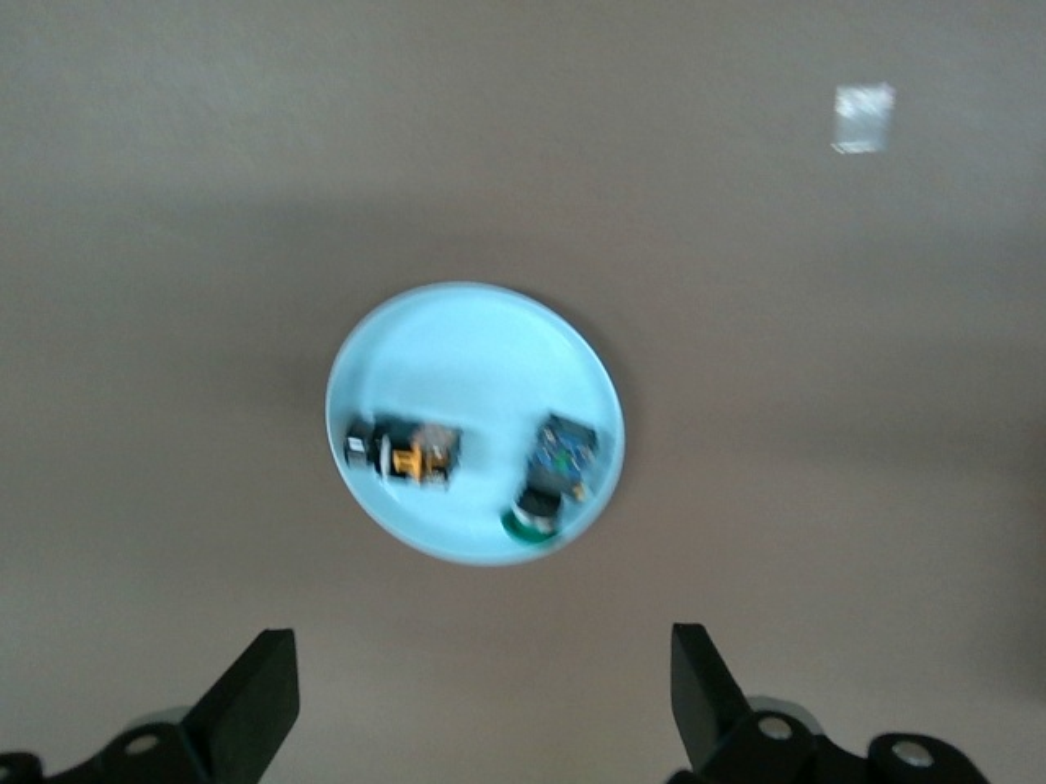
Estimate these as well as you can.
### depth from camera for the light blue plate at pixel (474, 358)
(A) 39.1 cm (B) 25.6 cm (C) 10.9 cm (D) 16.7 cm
A

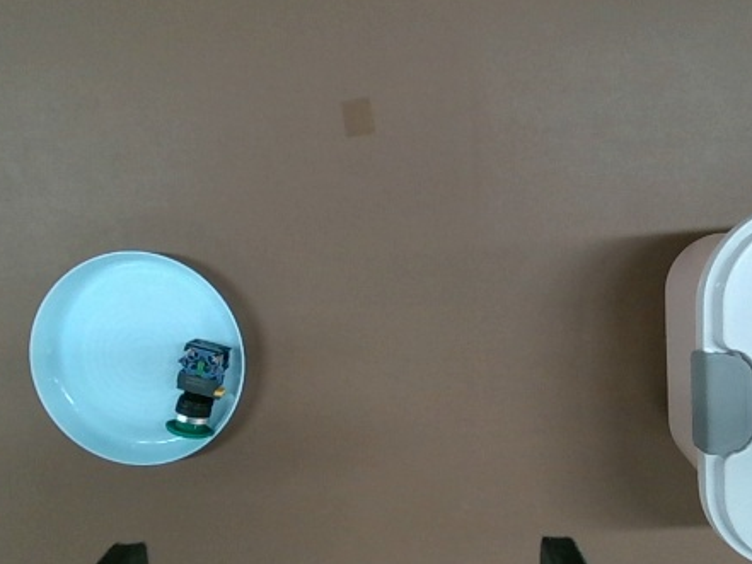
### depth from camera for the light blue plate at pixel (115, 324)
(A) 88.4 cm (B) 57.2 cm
B

